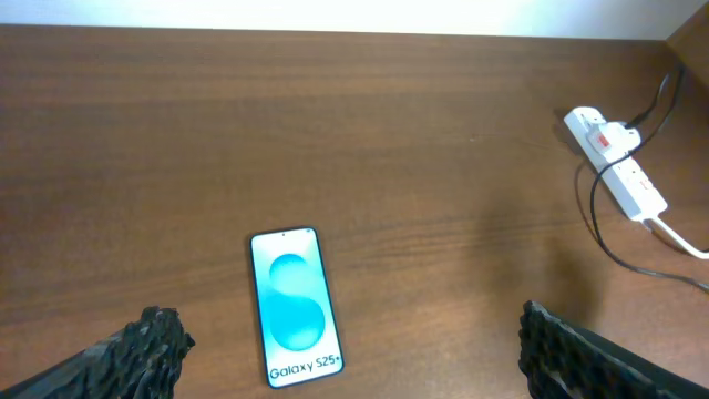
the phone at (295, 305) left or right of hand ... Left.
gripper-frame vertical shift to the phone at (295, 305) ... Down by 0.19 m.
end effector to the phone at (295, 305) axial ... 0.21 m.
